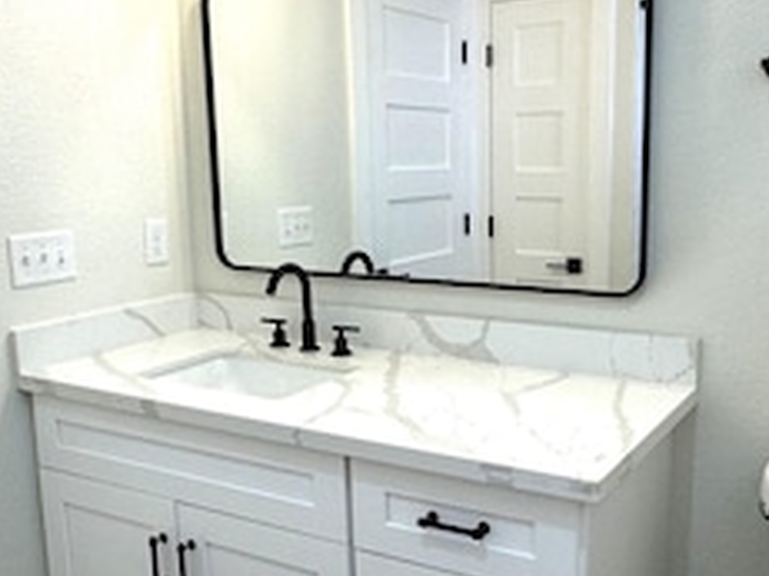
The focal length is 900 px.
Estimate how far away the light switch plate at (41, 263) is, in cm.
200.6
